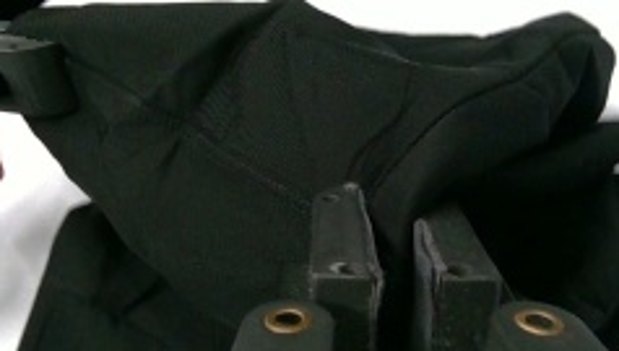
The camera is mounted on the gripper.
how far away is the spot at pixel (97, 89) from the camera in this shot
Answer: 7.0in
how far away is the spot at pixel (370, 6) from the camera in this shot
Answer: 11.6in
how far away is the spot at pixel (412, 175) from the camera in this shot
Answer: 4.0in
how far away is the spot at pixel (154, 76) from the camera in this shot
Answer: 6.7in
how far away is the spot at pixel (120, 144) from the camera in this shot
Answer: 7.0in
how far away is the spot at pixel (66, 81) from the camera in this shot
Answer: 7.1in
